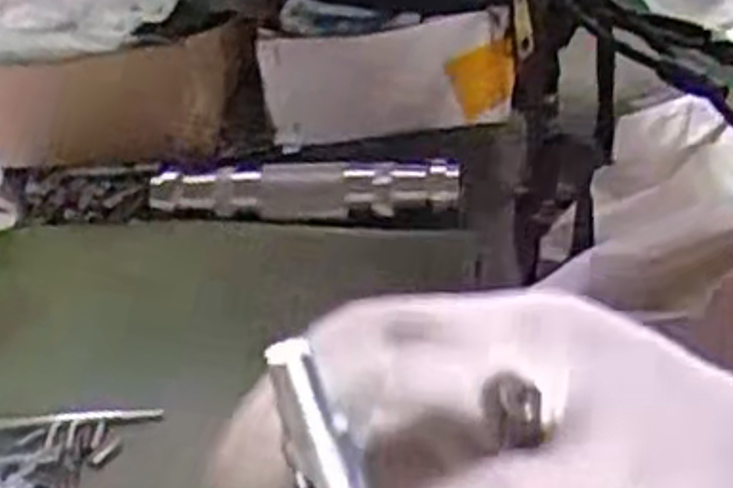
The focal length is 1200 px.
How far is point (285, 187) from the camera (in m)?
0.53
